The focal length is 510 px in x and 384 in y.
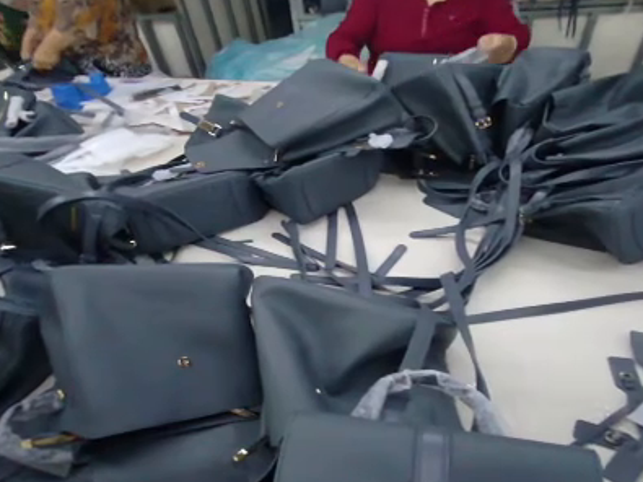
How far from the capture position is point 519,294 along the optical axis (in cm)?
75.4

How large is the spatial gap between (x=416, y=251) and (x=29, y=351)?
0.610m

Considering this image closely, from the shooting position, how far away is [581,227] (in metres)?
0.810

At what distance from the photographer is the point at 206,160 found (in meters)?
1.028

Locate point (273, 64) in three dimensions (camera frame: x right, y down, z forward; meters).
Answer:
(-0.183, -0.903, 2.016)

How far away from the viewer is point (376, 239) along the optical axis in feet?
2.992

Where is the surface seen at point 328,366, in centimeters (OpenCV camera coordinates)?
(0.8, 18.5, 56.0)

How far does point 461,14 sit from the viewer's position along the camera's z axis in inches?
56.68

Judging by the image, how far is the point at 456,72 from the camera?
0.948m

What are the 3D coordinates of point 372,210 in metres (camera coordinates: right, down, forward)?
(0.101, -0.080, 1.011)

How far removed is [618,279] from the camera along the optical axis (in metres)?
0.779

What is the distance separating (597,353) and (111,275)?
0.635 metres

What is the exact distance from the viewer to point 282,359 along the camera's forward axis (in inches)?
20.69

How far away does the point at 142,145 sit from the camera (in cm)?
129.9

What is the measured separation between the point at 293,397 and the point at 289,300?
144 millimetres
